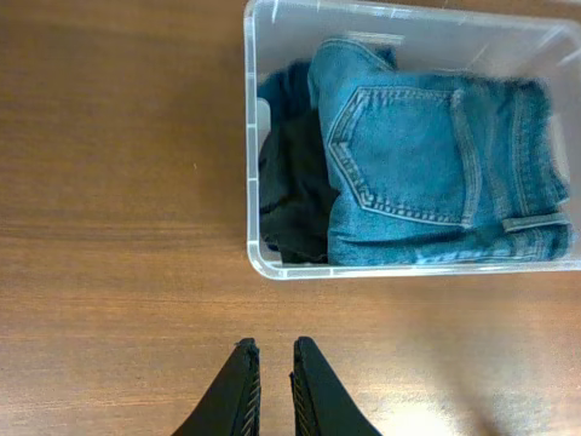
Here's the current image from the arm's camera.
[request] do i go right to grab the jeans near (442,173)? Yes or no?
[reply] yes
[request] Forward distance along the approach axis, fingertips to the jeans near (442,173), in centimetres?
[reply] That'd be 29.2 cm.
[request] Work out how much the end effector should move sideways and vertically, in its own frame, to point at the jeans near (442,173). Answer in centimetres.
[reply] It's 15.8 cm right and 5.7 cm down.
